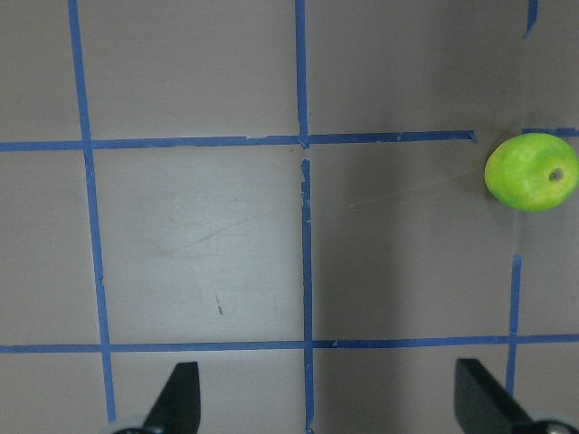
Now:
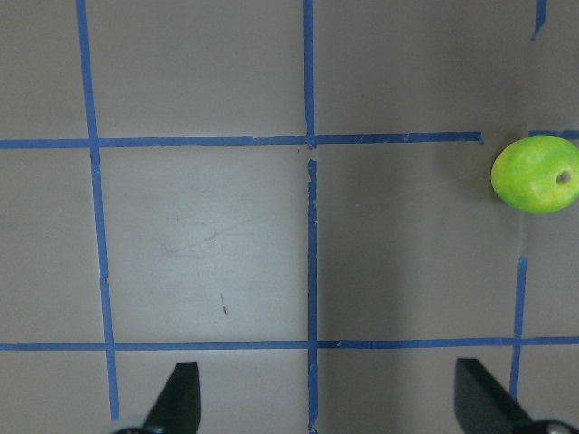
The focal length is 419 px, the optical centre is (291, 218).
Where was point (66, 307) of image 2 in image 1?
[61, 309]
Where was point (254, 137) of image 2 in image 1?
[248, 138]
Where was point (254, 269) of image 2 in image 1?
[249, 270]
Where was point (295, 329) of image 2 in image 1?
[291, 329]
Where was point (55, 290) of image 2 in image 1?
[50, 292]
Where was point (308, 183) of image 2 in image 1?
[302, 183]
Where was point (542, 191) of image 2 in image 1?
[535, 189]
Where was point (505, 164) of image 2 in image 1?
[498, 162]
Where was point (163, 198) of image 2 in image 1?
[157, 199]
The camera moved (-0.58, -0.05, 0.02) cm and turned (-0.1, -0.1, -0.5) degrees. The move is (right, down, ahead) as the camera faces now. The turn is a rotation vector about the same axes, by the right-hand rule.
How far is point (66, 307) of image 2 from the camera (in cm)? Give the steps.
Match in image 1: (61, 309)
Lens distortion: small
With the camera's turn undone = (61, 309) rotated by (0.1, 0.1, 0.5) degrees = (61, 306)
Disparity in x = 61 − 66 = -5 px, too small to triangulate
Depth ≈ 48.9 cm
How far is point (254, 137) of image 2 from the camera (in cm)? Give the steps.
Match in image 1: (248, 138)
Lens distortion: small
With the camera's turn undone = (248, 138) rotated by (0.1, 0.1, 0.5) degrees = (249, 137)
Disparity in x = 249 − 254 = -5 px, too small to triangulate
Depth ≈ 45.7 cm
